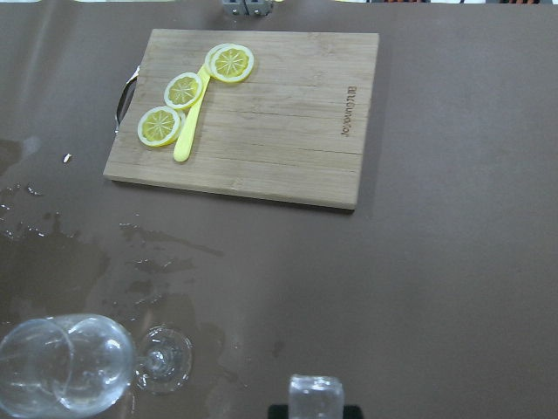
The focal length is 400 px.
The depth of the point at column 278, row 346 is 43 centimeters.
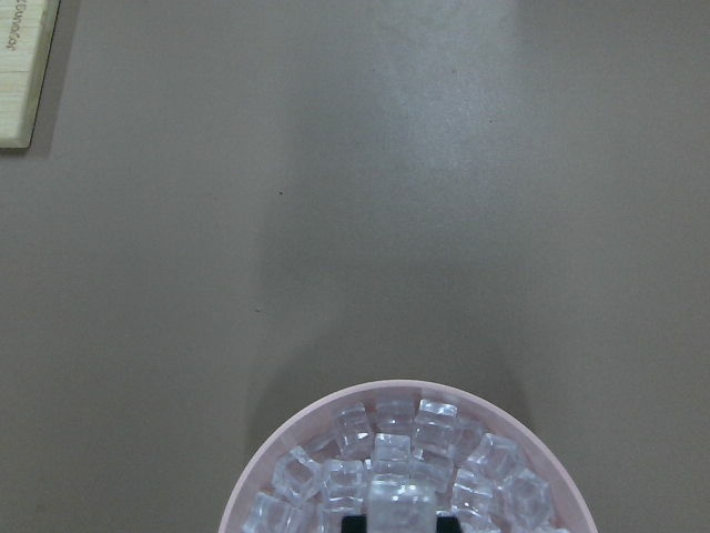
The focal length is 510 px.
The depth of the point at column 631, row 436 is 35 centimeters.
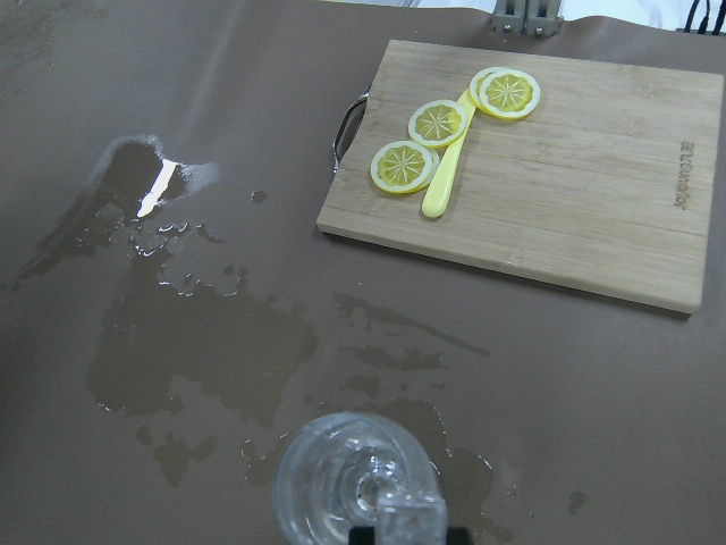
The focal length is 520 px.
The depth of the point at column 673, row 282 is 41 centimeters.
